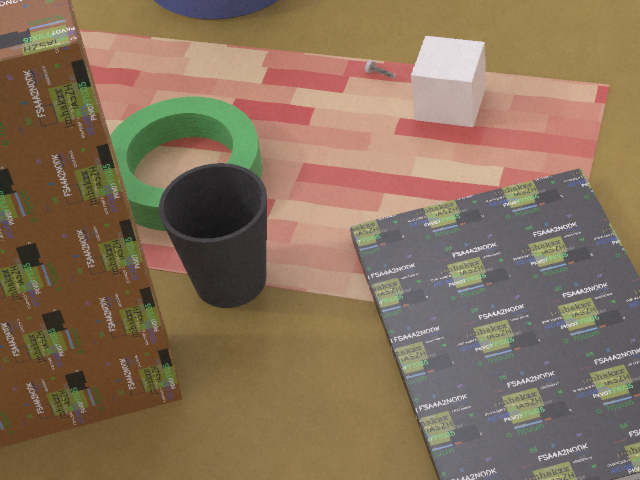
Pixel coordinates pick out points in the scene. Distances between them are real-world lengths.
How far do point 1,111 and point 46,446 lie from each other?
262 mm

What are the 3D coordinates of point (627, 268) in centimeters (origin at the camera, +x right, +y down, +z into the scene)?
(19.5, 1.8, 92.5)

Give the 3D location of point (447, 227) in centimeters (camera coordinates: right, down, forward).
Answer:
(8.4, -0.8, 96.5)

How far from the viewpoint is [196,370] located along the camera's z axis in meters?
0.921

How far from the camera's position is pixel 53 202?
2.505 feet

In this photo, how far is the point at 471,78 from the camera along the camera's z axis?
1.013 meters

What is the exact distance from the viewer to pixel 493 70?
1.082m

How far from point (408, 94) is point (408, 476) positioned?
13.01 inches

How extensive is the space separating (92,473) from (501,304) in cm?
27.3

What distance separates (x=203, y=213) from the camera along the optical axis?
95.4 centimetres

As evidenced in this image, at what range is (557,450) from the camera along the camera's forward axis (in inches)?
33.04

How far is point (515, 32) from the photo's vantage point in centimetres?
110.9

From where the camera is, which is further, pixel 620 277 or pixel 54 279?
pixel 620 277

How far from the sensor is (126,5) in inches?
46.50

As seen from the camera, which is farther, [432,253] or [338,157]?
[338,157]

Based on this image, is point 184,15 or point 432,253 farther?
point 184,15

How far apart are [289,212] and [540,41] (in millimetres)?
247
